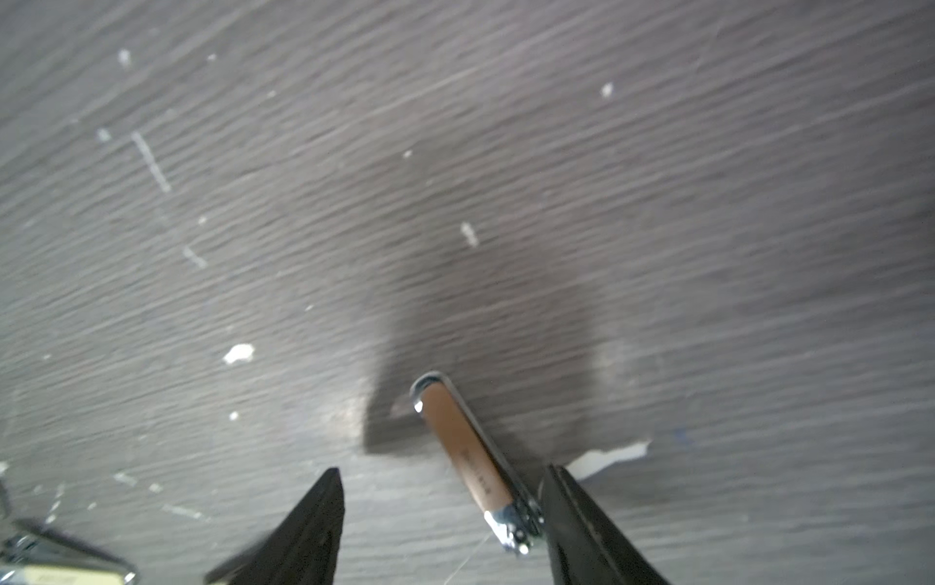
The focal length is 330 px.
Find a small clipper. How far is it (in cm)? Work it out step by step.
Location: (508, 504)
Endpoints: (420, 376), (532, 542)
Size in pixels = sqrt((532 - 420)**2 + (542 - 376)**2) = 200 px
Actual size ~ 5.5 cm
Distance = focal length * actual size / size in pixels = 330 * 5.5 / 200 = 9.1 cm
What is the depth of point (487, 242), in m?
0.085
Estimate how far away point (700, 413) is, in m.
0.087
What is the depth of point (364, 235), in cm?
9.0
